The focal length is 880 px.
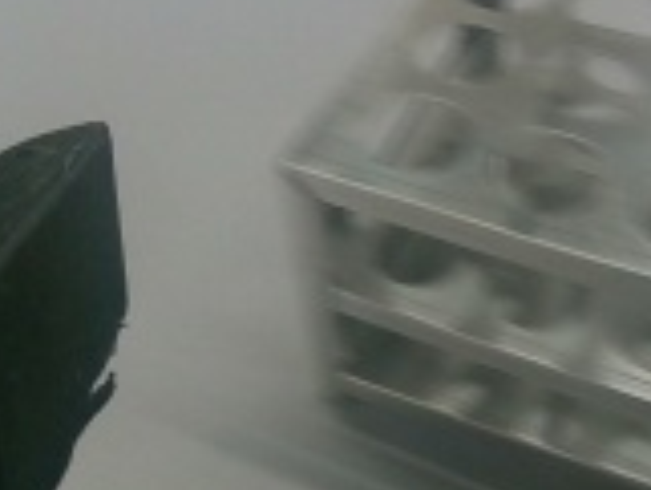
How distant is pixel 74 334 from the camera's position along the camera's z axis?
8.8 cm

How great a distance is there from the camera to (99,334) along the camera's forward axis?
3.74 inches

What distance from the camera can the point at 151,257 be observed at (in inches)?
9.11

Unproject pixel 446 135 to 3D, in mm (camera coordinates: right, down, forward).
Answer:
(21, -19, 148)

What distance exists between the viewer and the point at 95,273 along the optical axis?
9.4 cm

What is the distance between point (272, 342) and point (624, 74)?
103 millimetres

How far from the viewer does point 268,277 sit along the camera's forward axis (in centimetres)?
22.4

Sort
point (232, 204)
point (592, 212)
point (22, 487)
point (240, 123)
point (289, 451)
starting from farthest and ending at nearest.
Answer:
point (240, 123)
point (232, 204)
point (289, 451)
point (592, 212)
point (22, 487)

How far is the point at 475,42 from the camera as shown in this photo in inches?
6.43

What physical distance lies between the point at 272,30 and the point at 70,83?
0.068 m

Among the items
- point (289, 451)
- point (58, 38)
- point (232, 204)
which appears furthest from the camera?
point (58, 38)

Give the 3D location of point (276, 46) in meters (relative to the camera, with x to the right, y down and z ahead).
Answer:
(-0.016, -0.065, 0.287)

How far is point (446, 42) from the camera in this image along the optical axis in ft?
0.535

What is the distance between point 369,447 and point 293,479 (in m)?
0.018

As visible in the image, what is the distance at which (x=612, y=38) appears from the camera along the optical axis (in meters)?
0.157

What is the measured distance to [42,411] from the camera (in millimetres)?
81

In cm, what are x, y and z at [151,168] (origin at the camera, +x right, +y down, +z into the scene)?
(-5.0, -2.2, 25.3)

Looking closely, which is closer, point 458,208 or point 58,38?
point 458,208

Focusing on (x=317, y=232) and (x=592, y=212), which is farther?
(x=317, y=232)

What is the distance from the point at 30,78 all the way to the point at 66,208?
0.215 m

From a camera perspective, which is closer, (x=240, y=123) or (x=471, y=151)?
(x=471, y=151)

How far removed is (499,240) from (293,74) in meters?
0.155

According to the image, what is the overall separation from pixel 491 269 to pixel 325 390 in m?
0.062
